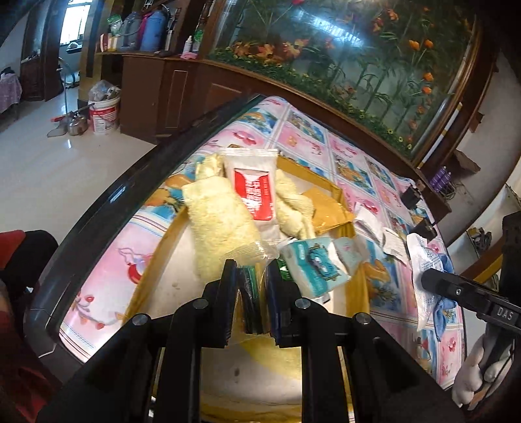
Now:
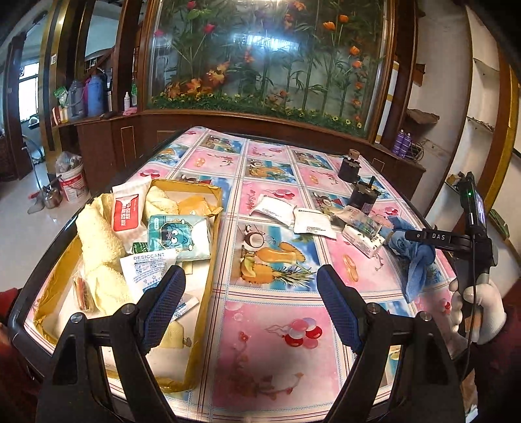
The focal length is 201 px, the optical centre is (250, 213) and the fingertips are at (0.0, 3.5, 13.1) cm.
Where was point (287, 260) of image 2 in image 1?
[381, 279]
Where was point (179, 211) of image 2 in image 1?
[313, 208]
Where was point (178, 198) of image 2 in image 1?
[300, 186]
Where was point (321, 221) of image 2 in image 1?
[400, 246]
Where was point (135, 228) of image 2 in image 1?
[269, 220]
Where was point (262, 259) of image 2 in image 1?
[366, 274]
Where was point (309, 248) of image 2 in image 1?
[392, 269]
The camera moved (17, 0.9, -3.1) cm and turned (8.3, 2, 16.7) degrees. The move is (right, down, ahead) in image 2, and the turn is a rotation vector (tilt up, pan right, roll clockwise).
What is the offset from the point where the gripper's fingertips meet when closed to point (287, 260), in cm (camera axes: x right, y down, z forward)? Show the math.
Match in image 1: (381, 279)
Lens distortion: too large to triangulate
Depth ≈ 27.8 cm
Right of the camera ≈ 5.3 cm
Down from the camera ≈ 6.8 cm
From the fingertips = (right, down, depth) − fingertips = (5.3, 6.8, 27.8) − (0.0, 3.5, 13.1) = (5.3, 3.3, 14.7) cm
Would the fingertips close on that exact spot? no
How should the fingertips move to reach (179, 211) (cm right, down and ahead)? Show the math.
Match in image 1: (313, 208)
Lens distortion: small
Without the rotation = (313, 208) rotated by (-8.3, -2, -16.7) degrees = (306, 220)
Parallax in x = 306 − 179 = 127 px
Pixels from centre = 306 − 250 = 56 px
Depth = (focal length × move right − pixels from centre × move ahead) ÷ parallax = (201 × 17 − 56 × (-3.1)) ÷ 127 = (3417 − (-173.6)) ÷ 127 = 3590.6 ÷ 127 = 28.3 cm
Right of the camera ≈ -10.4 cm
Down from the camera ≈ -0.3 cm
From the fingertips = (right, down, depth) − fingertips = (-10.4, -0.3, 28.3) − (0.0, 3.5, 13.1) = (-10.4, -3.8, 15.2) cm
Would the fingertips close on that exact spot? no
